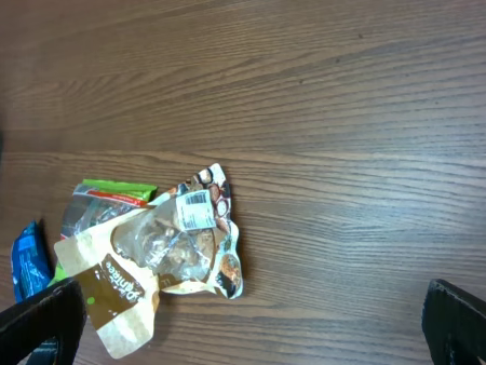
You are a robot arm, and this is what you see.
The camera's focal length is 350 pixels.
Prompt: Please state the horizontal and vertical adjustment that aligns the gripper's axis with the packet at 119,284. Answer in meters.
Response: Aligning the claw with the packet at 119,284 in the tool frame takes 0.157 meters to the left and 0.223 meters down.

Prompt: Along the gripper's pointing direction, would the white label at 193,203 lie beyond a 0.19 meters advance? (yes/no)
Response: Yes.

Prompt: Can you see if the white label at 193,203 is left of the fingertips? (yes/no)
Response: Yes.

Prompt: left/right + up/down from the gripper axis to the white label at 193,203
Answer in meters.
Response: Move 0.068 meters to the left and 0.133 meters down.

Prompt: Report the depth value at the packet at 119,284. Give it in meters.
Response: Around 0.409 meters.

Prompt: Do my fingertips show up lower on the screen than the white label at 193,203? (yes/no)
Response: Yes.

